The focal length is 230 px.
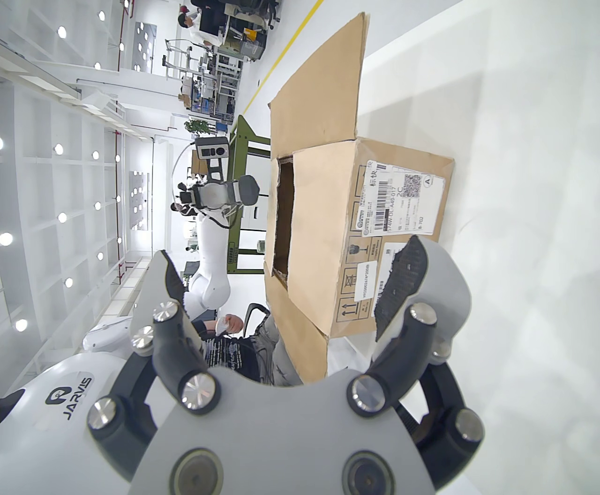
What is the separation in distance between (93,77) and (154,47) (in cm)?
177.3

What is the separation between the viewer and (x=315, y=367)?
0.309 m

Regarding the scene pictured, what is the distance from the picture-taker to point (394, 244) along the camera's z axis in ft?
0.891

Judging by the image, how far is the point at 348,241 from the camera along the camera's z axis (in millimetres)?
248

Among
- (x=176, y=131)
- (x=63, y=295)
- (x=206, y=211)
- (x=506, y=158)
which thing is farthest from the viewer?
(x=176, y=131)

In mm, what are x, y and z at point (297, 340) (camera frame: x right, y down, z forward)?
(10, 169, 364)

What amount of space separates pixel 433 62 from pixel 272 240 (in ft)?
1.353

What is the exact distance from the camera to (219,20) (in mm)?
3296

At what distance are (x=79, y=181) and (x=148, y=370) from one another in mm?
7245

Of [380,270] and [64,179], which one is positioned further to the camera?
[64,179]

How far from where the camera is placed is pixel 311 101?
0.291 m

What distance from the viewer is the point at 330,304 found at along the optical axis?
268mm

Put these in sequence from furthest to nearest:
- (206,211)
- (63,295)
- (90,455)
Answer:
(63,295)
(206,211)
(90,455)

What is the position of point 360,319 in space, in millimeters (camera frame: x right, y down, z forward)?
(89, 105, 281)

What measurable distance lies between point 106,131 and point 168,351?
8600 mm

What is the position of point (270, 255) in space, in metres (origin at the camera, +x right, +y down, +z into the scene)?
(-0.047, 0.039, 0.506)

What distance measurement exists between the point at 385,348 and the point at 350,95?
0.235m

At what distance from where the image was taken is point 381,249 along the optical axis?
10.47 inches

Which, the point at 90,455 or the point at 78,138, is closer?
the point at 90,455

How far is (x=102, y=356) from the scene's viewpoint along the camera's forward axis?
0.396 m

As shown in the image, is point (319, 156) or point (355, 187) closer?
point (355, 187)

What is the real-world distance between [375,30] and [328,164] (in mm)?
1622

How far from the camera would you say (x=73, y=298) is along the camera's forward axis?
191.93 inches
